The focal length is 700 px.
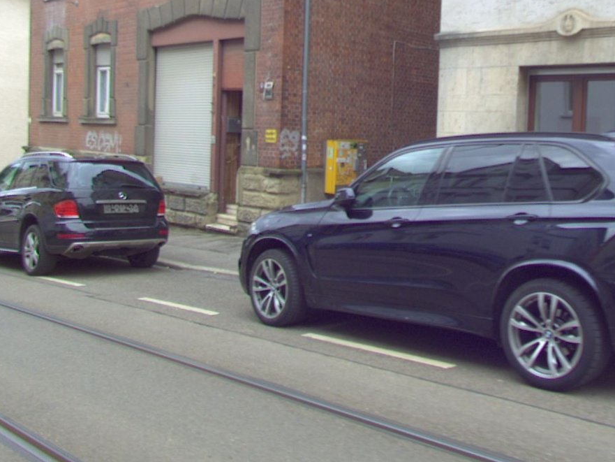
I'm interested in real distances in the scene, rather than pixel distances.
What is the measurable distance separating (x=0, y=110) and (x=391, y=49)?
22180 mm

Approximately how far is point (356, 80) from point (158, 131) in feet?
16.4

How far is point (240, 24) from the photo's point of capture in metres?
13.6

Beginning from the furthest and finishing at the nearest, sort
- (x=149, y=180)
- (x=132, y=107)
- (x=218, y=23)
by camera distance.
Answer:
(x=132, y=107), (x=218, y=23), (x=149, y=180)

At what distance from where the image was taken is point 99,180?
414 inches

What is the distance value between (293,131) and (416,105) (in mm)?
3702

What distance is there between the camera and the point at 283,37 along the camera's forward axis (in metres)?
12.6

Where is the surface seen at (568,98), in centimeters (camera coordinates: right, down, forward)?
(428, -209, 1090)

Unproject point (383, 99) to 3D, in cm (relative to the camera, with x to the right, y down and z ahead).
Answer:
(162, -272, 1460)

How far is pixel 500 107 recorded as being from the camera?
933 cm

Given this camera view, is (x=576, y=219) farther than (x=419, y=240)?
No

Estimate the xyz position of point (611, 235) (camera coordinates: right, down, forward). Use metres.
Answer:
(1.89, 0.03, 4.18)

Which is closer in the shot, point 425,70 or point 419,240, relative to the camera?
point 419,240

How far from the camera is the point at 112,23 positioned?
56.3 ft

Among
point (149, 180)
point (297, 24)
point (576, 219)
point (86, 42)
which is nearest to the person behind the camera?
point (576, 219)

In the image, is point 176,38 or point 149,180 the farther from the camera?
point 176,38

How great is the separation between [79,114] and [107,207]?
30.2ft

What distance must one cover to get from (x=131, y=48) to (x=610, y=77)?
37.9 feet

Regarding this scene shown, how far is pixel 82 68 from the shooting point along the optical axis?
18.4m

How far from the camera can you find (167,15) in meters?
15.2

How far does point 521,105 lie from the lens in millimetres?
9170

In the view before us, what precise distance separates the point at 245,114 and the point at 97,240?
530 cm

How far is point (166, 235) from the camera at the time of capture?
11.1m
